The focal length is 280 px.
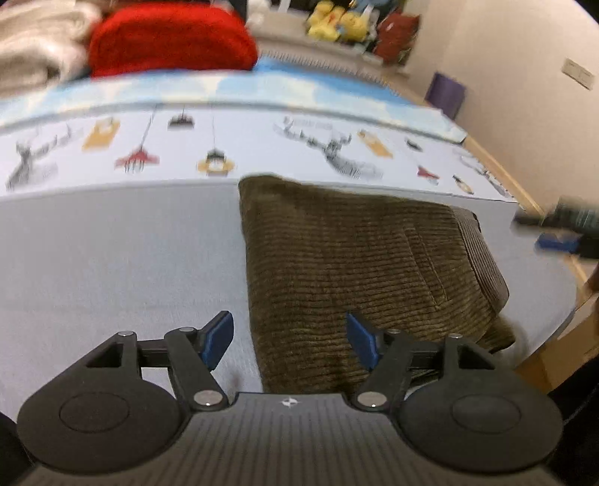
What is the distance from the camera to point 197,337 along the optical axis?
0.099 m

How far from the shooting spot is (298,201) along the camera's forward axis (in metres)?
0.298

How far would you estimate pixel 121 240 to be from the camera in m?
0.275

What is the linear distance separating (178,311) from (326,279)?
14.1 centimetres

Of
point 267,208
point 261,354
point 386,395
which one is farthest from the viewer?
point 267,208

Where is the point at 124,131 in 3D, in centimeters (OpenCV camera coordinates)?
(-32.6, -22.9, 43.5)

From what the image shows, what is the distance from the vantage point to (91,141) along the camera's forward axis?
393mm

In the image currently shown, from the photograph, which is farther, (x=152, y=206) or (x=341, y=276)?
(x=152, y=206)

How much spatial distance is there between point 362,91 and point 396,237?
3.229 ft

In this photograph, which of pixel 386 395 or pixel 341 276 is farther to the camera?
pixel 341 276

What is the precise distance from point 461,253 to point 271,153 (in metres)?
0.351

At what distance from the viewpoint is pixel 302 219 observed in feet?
0.938

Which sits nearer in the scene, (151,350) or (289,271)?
(151,350)

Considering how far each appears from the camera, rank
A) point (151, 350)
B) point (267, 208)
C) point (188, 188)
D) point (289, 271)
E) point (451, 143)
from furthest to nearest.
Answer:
1. point (451, 143)
2. point (188, 188)
3. point (267, 208)
4. point (289, 271)
5. point (151, 350)

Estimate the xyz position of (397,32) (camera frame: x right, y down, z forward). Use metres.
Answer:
(0.586, -1.207, 1.118)

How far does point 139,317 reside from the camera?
223mm

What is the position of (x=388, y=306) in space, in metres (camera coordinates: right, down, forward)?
(0.091, 0.055, 0.249)

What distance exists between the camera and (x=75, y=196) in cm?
29.9

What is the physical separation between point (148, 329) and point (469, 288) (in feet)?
1.123

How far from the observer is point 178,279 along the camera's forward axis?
263mm

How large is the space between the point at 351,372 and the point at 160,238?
24.2 cm

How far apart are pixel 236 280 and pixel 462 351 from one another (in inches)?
9.07

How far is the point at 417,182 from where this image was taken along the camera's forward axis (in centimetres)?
54.9
